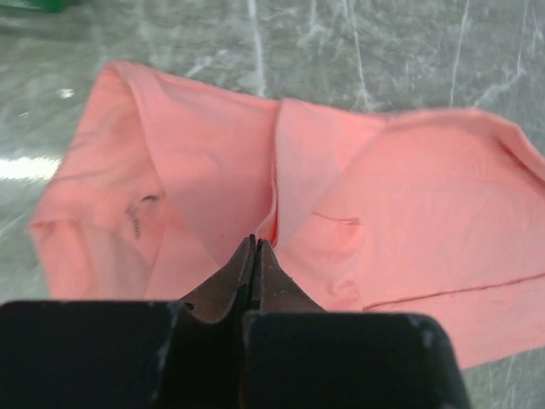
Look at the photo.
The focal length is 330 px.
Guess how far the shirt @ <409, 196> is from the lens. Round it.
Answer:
14 in.
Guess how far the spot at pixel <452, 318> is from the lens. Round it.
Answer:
16 in.
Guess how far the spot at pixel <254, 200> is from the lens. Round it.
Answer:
10 in.
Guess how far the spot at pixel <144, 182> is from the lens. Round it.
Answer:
10 in.
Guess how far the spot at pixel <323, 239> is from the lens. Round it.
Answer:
12 in.
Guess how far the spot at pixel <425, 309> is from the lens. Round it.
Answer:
15 in.
